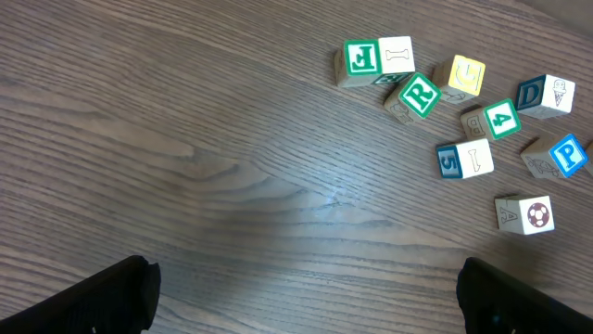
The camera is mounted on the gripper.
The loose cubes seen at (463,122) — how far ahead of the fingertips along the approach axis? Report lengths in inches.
8.1 inches
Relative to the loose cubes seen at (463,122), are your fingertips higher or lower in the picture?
Lower
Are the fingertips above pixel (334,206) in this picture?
No
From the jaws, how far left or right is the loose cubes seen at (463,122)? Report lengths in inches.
Right: 6.2 inches
